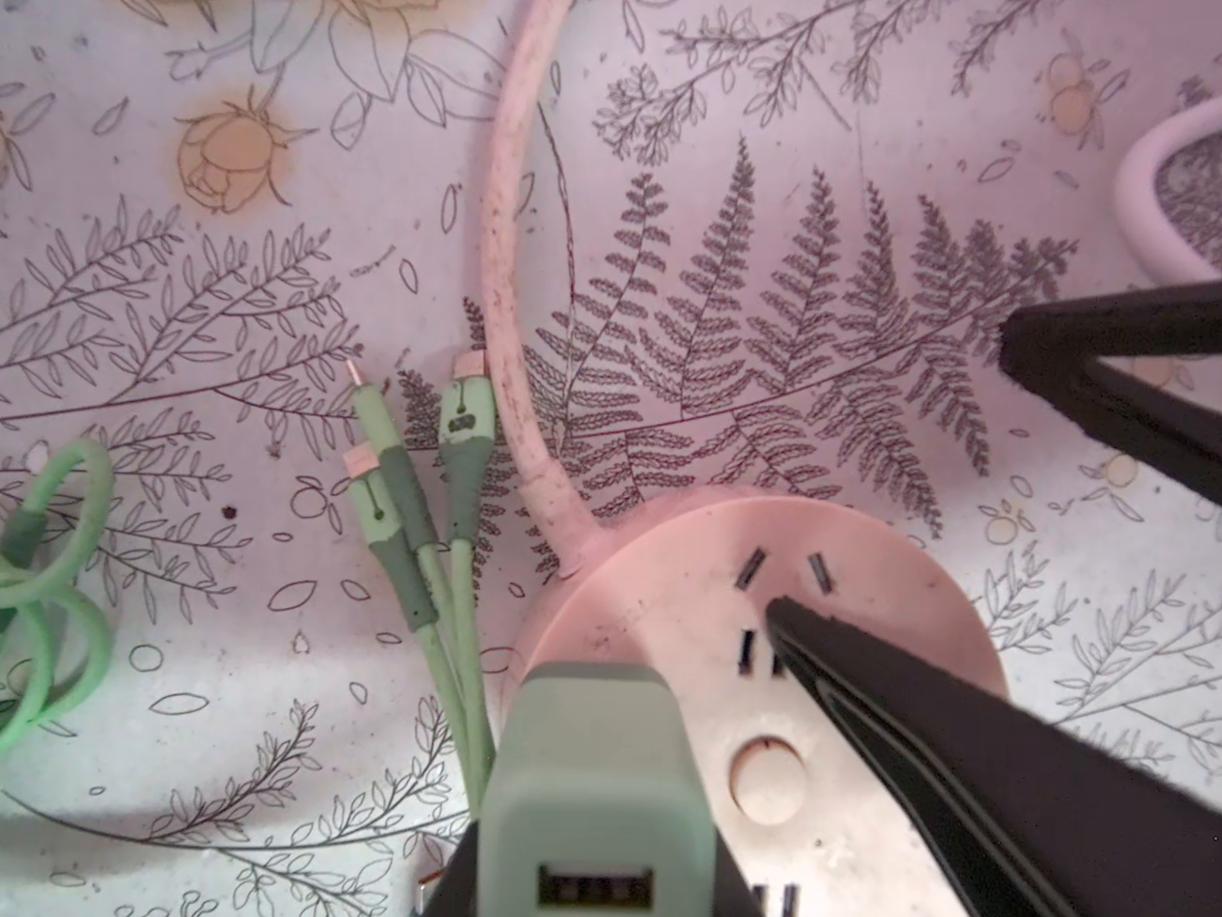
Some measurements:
Question: Measure the width of the round button from the image. Give it in inches. Digits only.
Answer: 0.5

